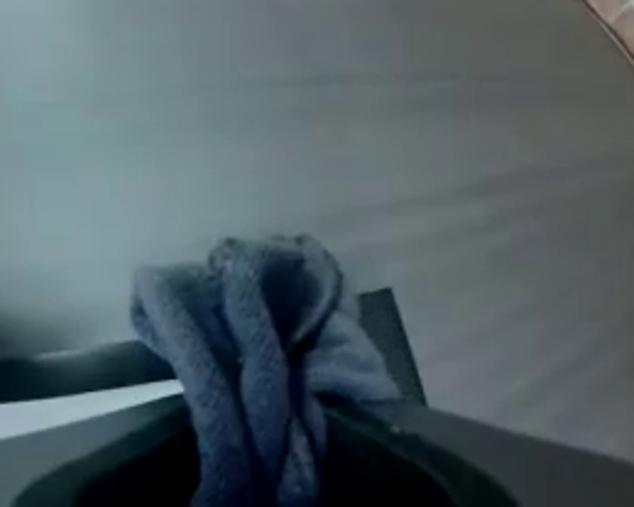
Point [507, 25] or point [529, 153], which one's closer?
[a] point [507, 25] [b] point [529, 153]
b
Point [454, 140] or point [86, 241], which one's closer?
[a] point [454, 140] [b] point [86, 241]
b
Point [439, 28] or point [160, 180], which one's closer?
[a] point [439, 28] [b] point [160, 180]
b
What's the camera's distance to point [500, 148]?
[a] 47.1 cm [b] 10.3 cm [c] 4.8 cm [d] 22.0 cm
d
